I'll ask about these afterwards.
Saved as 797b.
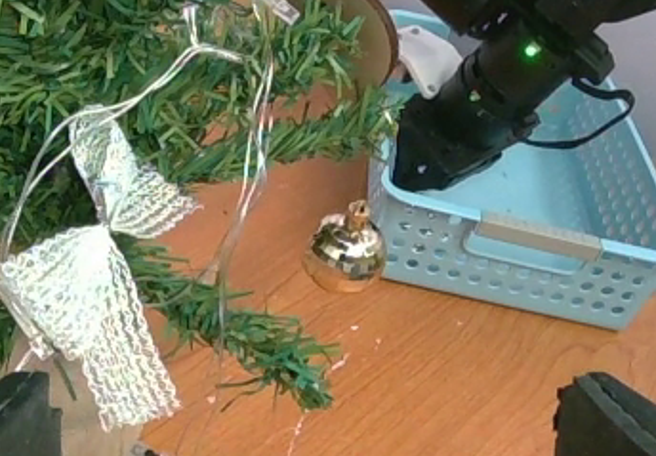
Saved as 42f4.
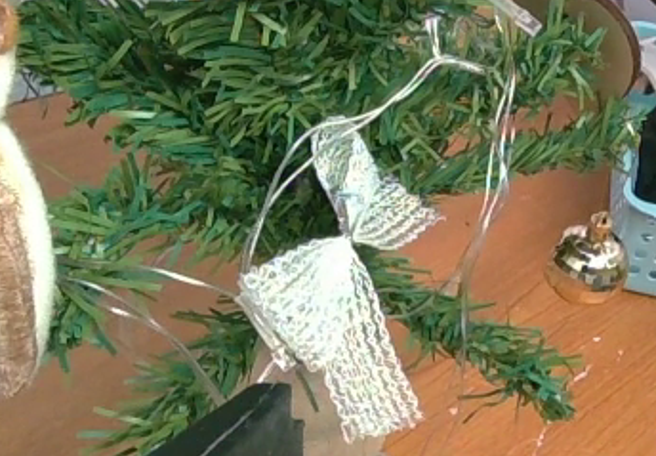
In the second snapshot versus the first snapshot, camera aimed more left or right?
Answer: left
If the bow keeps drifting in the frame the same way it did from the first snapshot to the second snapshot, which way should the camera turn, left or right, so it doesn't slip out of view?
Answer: right
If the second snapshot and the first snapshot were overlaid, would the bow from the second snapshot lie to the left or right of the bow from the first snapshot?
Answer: right
